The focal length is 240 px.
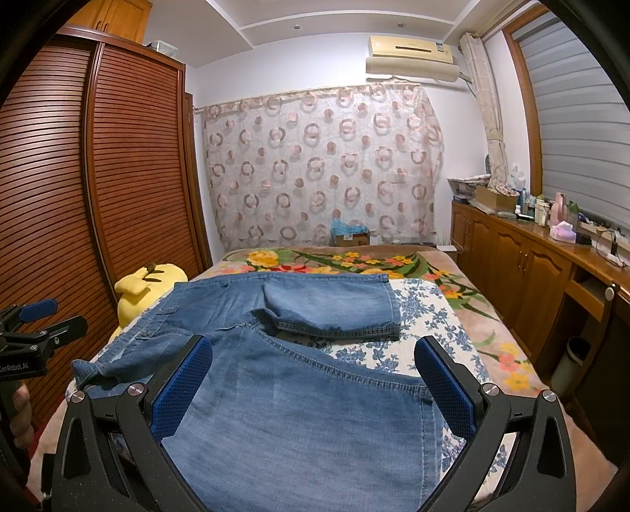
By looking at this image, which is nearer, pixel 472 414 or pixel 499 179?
pixel 472 414

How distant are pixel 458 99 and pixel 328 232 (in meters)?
1.836

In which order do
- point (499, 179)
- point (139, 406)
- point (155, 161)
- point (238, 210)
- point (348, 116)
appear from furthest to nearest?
point (238, 210) > point (348, 116) > point (499, 179) > point (155, 161) > point (139, 406)

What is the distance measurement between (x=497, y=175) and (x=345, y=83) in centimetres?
152.6

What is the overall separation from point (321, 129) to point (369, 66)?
759 mm

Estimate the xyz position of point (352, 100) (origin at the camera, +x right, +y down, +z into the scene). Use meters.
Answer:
(0.364, -1.534, 1.816)

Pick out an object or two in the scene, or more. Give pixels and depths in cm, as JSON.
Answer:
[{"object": "cabinet", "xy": [516, 276], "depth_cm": 111.1}]

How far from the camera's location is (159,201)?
115.1 centimetres

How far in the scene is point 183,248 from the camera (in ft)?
4.528

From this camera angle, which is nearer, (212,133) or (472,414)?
(472,414)

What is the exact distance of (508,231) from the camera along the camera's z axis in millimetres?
1184

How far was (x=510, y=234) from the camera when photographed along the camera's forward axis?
3.829 feet

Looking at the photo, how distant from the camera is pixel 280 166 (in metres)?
2.120

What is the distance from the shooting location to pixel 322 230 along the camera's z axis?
2263 mm

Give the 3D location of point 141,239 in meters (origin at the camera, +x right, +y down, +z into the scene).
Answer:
(-0.846, -0.170, 1.033)

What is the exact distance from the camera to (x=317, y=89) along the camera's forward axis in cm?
181.8

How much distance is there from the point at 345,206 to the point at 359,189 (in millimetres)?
200

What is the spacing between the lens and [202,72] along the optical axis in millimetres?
1829
